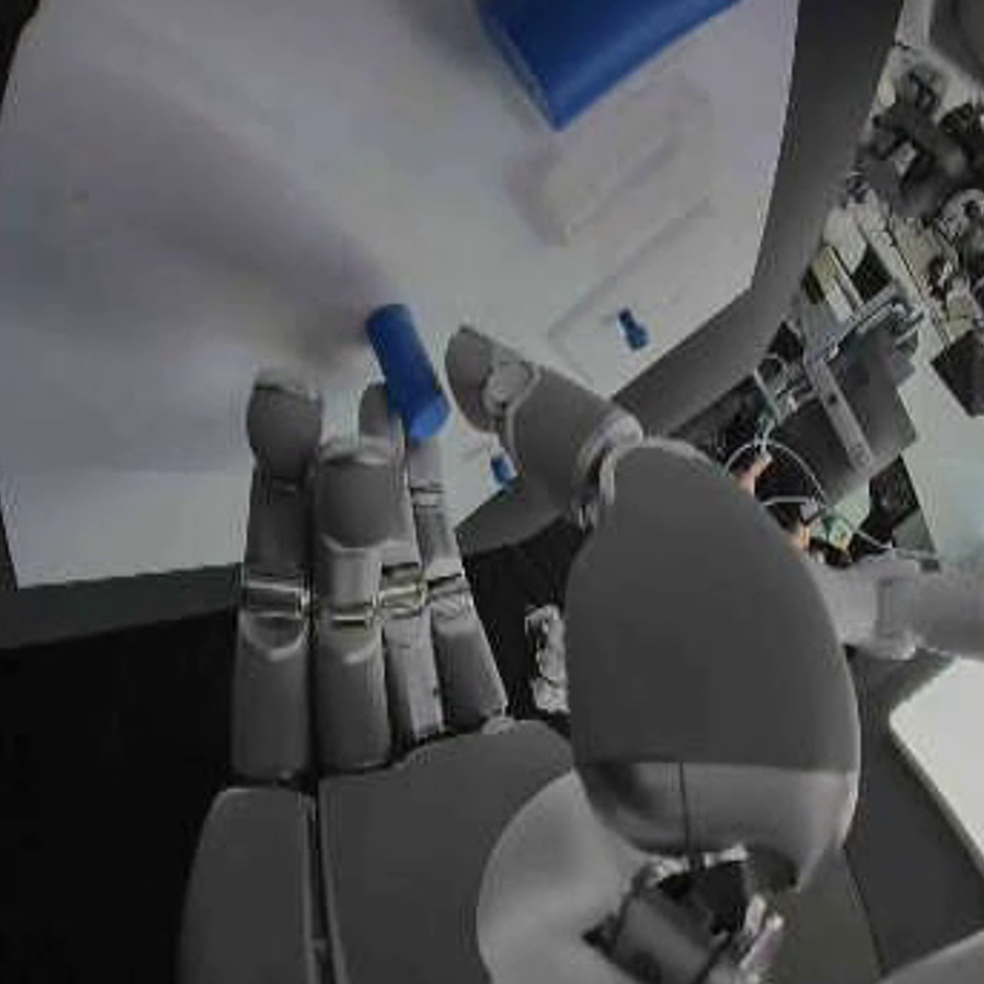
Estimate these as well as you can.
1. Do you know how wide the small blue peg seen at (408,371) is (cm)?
1.7
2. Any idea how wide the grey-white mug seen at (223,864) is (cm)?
grey-white mug not found
